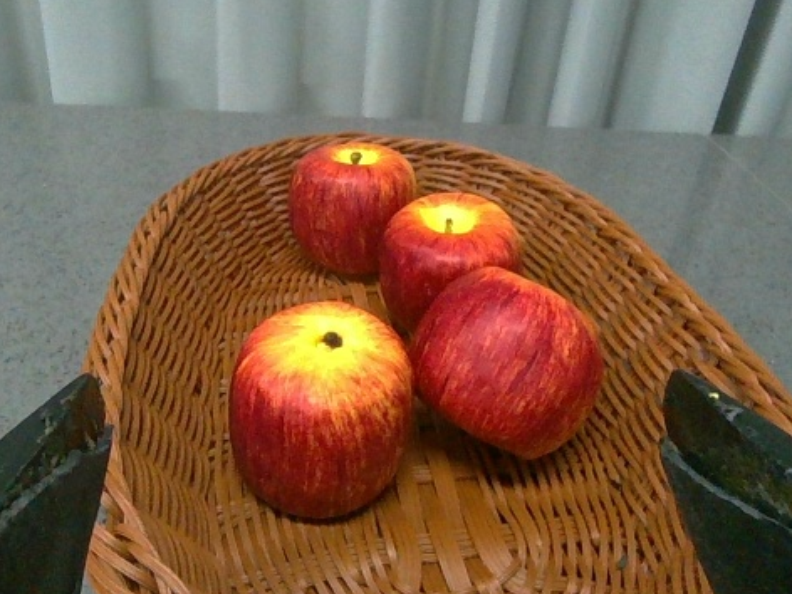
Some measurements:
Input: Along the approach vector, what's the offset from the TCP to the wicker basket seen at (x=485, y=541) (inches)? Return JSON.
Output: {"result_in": 2.8}
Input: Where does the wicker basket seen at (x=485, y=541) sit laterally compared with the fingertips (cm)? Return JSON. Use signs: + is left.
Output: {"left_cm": -5.1}
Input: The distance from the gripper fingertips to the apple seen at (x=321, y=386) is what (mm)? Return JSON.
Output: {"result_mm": 122}
